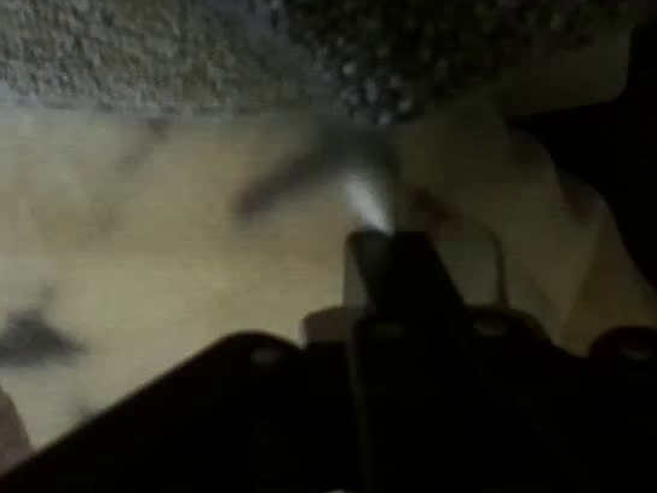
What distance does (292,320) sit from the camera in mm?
189

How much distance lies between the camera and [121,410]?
108mm

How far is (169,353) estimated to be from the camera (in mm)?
195

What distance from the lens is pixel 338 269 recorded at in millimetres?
185
